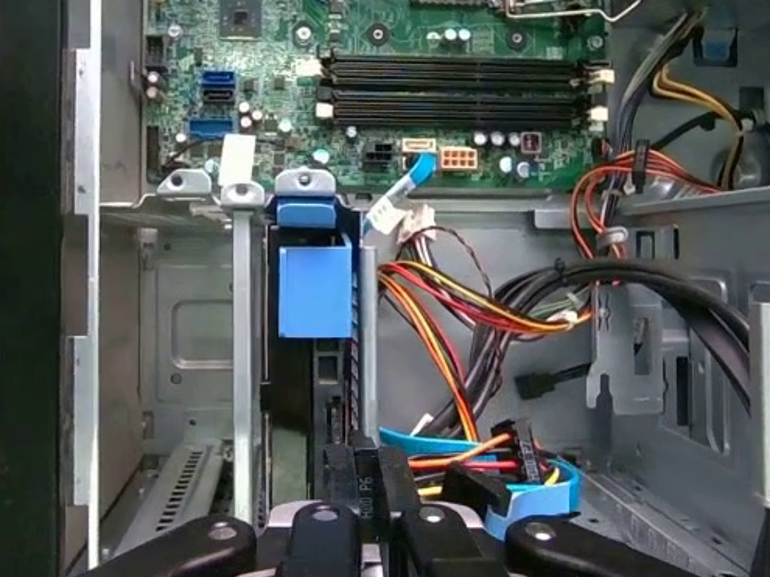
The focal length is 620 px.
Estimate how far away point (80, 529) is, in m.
0.161
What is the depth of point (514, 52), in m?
0.333
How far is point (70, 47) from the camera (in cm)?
16.4
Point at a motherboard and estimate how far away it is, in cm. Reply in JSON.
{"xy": [324, 22], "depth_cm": 32.6}
